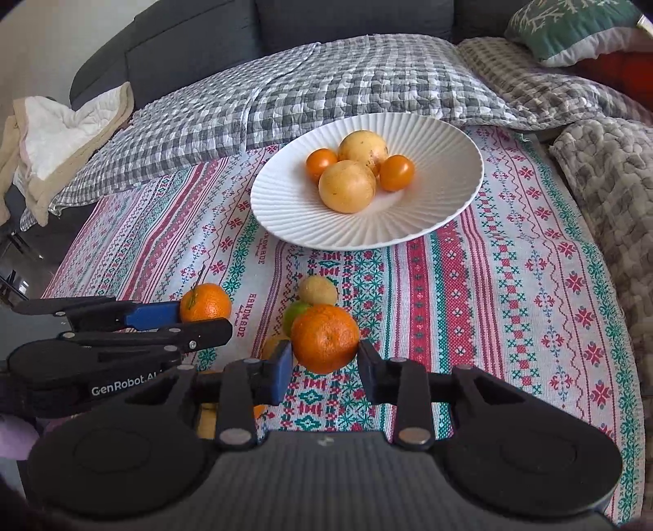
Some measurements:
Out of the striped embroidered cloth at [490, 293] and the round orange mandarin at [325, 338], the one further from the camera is the striped embroidered cloth.
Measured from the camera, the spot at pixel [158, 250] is 32.1 centimetres away.
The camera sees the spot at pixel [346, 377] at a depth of 18.8 centimetres.
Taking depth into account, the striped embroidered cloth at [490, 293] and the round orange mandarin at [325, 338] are 12.8 centimetres apart.
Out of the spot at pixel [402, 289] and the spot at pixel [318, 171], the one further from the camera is the spot at pixel [318, 171].
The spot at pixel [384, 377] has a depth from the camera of 9.7 centimetres.
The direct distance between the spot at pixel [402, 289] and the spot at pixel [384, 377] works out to 12.3 centimetres.
